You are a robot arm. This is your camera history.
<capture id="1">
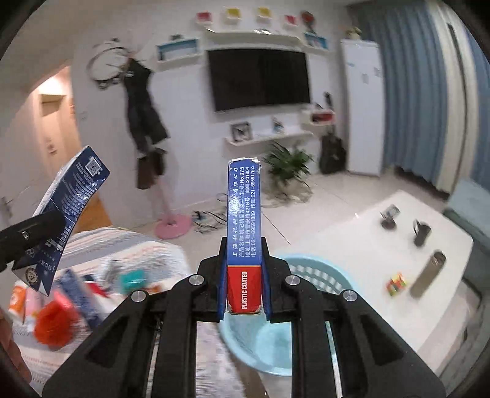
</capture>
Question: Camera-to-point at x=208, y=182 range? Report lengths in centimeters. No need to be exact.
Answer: 185 cm.

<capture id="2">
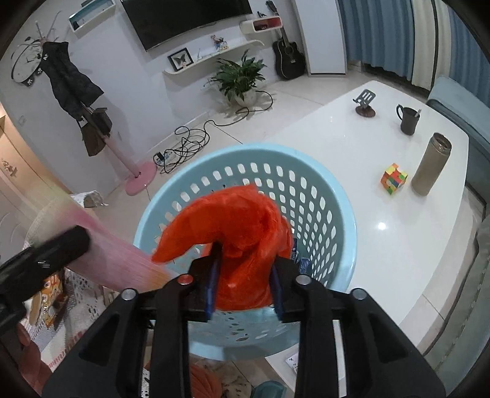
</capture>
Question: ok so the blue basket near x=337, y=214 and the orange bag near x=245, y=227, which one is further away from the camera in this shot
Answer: The blue basket.

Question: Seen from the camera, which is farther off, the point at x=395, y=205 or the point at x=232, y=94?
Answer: The point at x=232, y=94.

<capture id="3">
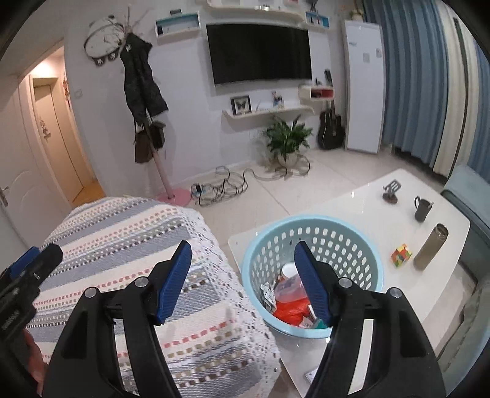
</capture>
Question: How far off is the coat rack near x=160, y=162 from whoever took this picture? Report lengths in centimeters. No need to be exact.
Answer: 143 cm.

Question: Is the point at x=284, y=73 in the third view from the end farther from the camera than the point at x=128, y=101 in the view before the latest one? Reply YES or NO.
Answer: YES.

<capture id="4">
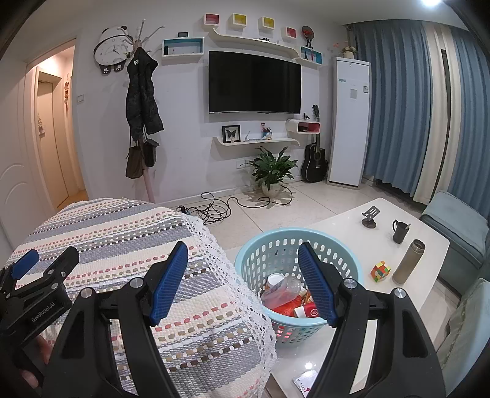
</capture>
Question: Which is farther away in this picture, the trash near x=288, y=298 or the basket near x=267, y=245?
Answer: The basket.

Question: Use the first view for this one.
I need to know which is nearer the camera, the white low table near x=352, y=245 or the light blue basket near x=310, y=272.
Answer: The light blue basket.

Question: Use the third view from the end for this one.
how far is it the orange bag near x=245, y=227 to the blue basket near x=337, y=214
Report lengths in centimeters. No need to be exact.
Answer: 12 cm.

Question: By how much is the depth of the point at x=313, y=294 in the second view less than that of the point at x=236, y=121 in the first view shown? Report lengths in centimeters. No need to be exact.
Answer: 162 cm.

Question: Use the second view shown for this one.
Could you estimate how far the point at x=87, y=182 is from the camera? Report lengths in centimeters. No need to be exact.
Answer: 134 cm.

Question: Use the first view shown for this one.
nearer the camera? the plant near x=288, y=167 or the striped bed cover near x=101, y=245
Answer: The striped bed cover.

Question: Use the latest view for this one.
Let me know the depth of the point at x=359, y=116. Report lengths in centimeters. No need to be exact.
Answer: 183 cm.

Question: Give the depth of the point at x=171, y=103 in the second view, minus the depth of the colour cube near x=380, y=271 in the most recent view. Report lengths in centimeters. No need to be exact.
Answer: 92 cm.

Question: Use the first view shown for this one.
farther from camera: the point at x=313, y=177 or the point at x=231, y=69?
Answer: The point at x=313, y=177.

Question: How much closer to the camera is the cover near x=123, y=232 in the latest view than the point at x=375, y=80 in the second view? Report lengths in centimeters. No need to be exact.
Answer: 115 cm.

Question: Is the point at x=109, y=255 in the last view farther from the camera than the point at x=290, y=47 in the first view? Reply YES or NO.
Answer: NO.

